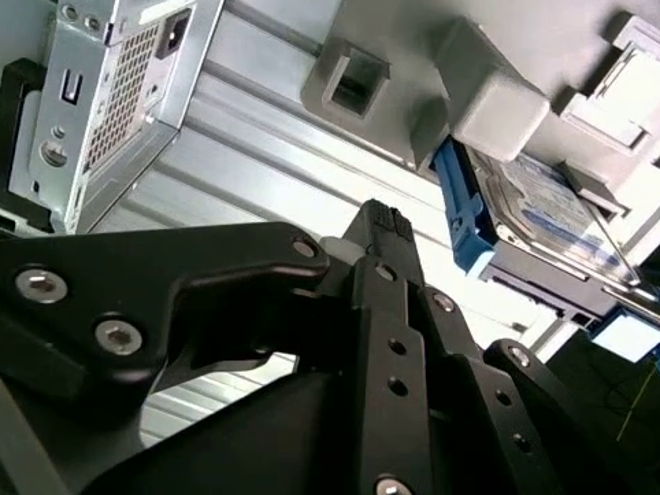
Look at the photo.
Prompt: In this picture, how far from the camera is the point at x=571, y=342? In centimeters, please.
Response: 144.8cm

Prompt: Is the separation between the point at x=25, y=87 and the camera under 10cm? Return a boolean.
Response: False

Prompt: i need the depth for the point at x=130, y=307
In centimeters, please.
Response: 7.8cm

